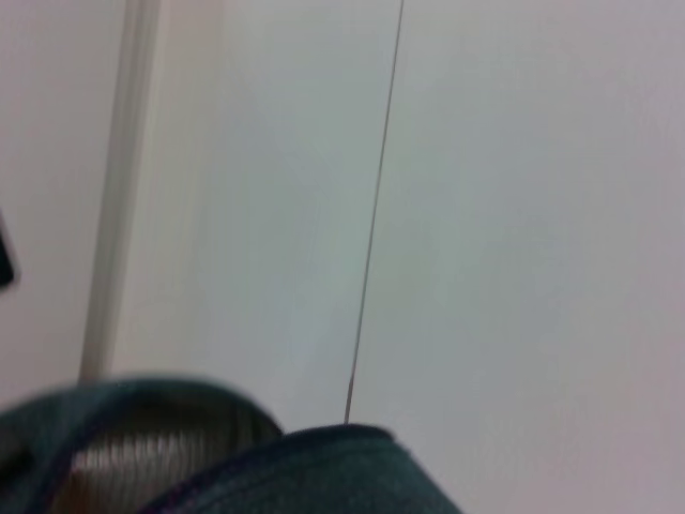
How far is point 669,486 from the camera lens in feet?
1.061

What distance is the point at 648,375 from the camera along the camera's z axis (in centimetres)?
33.0

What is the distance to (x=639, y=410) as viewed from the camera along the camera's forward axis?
1.093ft

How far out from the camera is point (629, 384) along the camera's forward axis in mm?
337

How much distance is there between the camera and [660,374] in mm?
325

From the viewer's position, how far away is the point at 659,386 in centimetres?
32.6
